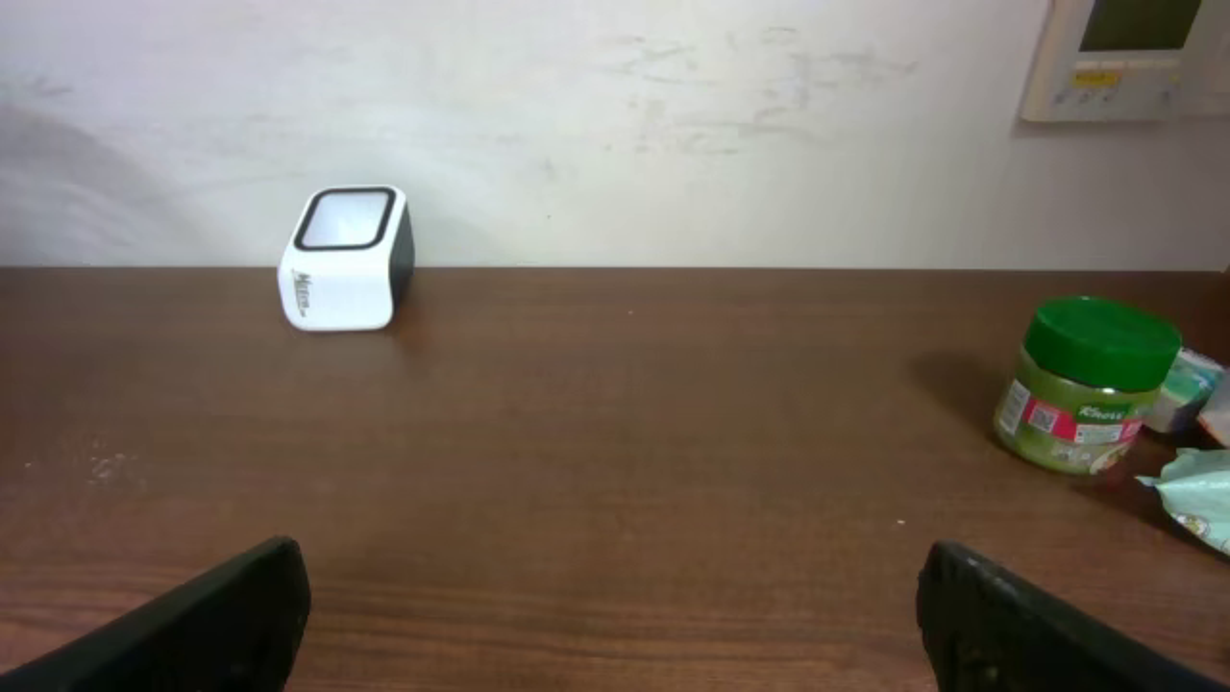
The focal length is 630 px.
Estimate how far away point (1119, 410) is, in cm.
32.8
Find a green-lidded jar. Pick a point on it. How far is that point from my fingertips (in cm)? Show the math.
Where the fingertips would meet: at (608, 573), depth ≈ 9.5 cm
Green-lidded jar: at (1100, 348), depth ≈ 31.6 cm
Forward = object depth - fingertip depth = 31.6 - 9.5 = 22.1 cm
Right of the fingertips ≈ 25.1 cm
Down from the fingertips ≈ -3.2 cm
Straight-line distance = sqrt(forward^2 + right^2 + down^2) = sqrt(22.1^2 + 25.1^2 + (-3.2)^2) = 33.6 cm
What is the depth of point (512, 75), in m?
0.549
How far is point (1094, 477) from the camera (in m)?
0.354
